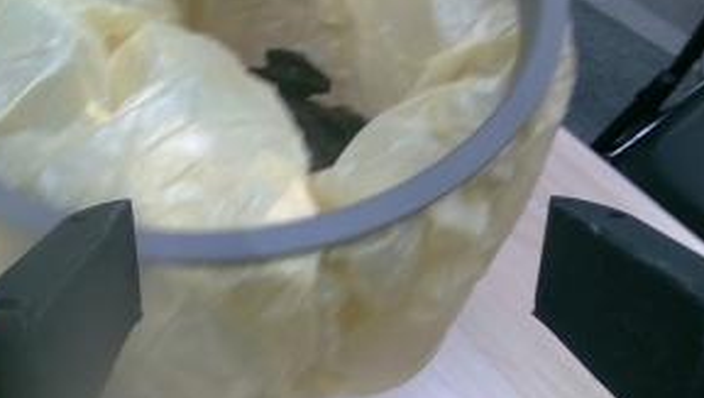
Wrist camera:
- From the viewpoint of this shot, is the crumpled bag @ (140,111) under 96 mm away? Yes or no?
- No.
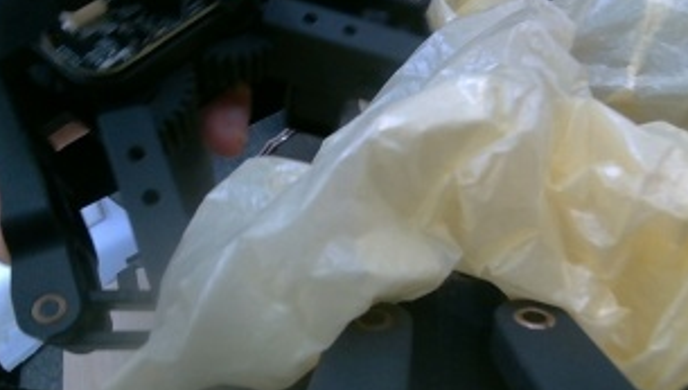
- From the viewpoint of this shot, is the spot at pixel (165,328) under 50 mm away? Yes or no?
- No.
